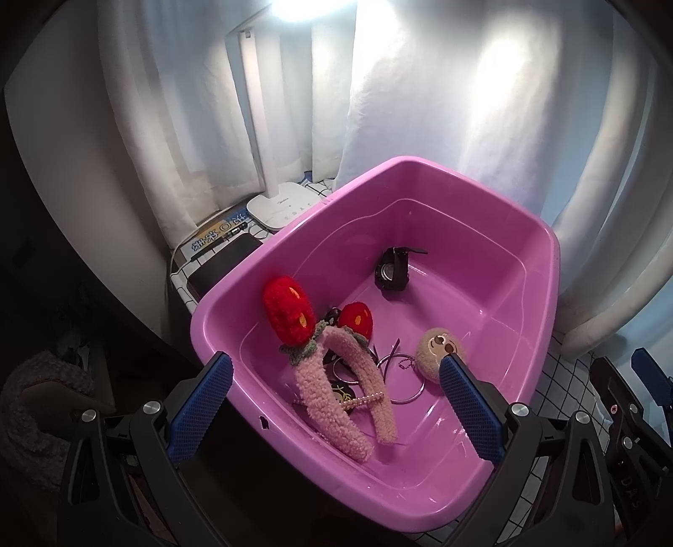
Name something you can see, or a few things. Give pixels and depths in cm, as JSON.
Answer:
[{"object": "pink tub", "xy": [542, 269], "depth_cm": 22.3}, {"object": "strawberry headband", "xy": [336, 378], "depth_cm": 32.4}]

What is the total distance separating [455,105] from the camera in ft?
1.00

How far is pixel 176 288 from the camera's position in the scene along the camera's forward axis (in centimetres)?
43.9

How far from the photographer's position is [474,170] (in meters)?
0.31

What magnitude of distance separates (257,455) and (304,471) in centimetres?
92.6

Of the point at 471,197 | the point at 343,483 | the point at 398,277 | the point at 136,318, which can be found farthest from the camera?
the point at 136,318

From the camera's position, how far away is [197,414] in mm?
73

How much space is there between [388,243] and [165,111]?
486mm

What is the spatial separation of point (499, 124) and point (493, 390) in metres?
0.31

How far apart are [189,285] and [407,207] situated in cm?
40.6

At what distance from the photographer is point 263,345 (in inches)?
10.76

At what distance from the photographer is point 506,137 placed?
230mm

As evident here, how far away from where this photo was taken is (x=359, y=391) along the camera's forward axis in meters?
0.32

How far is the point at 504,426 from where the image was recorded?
0.06 meters

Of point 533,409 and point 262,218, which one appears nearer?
point 533,409

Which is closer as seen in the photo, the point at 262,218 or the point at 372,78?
the point at 372,78

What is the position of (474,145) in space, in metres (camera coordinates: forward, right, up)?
(0.286, 0.190, 0.185)

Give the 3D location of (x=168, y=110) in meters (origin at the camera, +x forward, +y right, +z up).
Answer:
(0.333, -0.317, 0.318)
